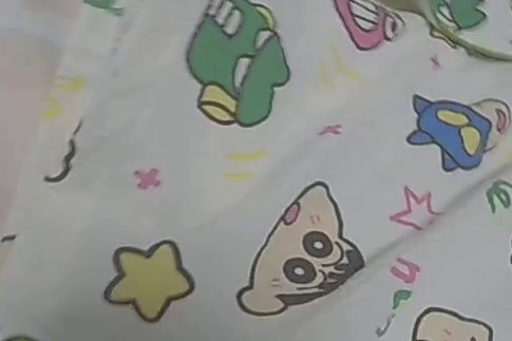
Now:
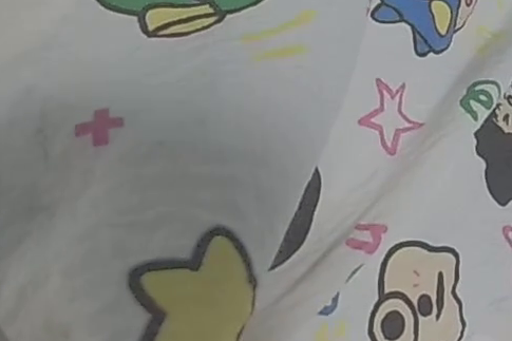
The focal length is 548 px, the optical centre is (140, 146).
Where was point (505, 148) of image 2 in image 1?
moved
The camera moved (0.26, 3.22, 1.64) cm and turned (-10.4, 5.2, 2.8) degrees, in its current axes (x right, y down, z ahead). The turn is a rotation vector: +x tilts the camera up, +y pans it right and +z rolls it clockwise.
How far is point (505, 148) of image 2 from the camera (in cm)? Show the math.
In image 1: it moved, so can't triangulate
Depth ≈ 17.1 cm
